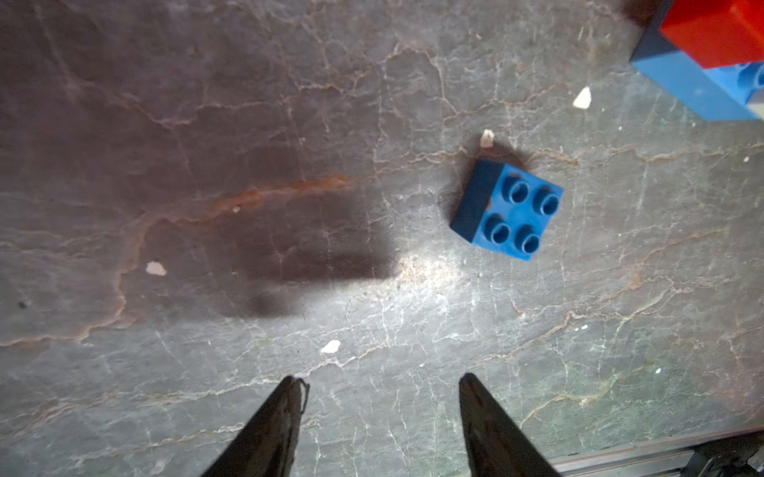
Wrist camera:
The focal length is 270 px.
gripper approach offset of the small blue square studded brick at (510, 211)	0.038 meters
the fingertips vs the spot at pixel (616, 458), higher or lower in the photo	higher
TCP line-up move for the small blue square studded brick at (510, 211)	right: 0.052 meters; up: 0.048 meters
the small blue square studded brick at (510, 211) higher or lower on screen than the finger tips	higher
